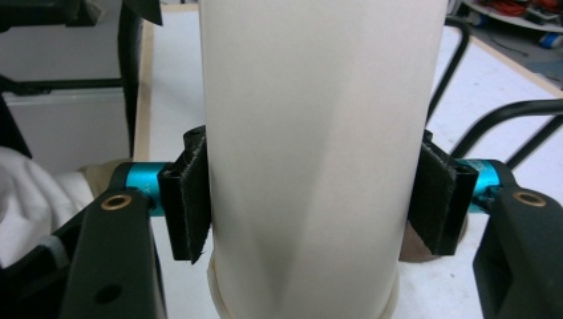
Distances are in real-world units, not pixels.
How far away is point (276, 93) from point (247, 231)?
1.57 inches

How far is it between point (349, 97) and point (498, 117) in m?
0.095

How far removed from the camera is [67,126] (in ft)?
3.467

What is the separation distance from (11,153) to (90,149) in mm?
814

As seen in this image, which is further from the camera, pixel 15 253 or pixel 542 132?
pixel 15 253

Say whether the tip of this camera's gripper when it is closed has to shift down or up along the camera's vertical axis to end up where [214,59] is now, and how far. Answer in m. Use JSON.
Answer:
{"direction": "up", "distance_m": 0.031}

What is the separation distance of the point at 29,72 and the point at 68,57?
0.180 meters

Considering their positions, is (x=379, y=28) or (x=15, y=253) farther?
(x=15, y=253)

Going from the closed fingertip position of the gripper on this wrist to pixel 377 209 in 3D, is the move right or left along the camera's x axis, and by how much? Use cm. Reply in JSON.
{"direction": "right", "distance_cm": 1.7}

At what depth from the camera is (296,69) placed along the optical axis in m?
0.060

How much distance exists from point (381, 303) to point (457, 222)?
4.0 cm

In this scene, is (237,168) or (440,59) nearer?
(237,168)

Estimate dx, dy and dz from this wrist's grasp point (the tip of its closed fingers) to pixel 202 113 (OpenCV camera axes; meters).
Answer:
(-0.090, -0.053, 0.184)

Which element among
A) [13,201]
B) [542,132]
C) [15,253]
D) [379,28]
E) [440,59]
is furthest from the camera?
[440,59]

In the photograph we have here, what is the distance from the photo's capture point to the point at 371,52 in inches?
2.33

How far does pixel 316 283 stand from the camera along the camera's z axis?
82 millimetres

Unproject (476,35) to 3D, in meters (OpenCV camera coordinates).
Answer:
(1.551, -0.987, 2.284)

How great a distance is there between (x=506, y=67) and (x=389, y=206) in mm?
492

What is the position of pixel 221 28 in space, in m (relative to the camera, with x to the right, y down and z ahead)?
(-0.014, -0.030, 0.065)

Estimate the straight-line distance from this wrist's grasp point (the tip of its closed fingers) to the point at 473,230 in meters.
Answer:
0.189

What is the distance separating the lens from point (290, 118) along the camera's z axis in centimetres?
6.5

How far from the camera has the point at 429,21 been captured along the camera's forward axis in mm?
62

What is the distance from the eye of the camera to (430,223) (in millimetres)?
86

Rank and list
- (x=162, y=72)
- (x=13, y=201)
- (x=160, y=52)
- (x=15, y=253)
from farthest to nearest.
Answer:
(x=160, y=52), (x=162, y=72), (x=13, y=201), (x=15, y=253)

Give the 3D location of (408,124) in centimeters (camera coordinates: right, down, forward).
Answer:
(3.1, -0.9, 7.1)

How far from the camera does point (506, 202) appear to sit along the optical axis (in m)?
0.066

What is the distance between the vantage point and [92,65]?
136.2 cm
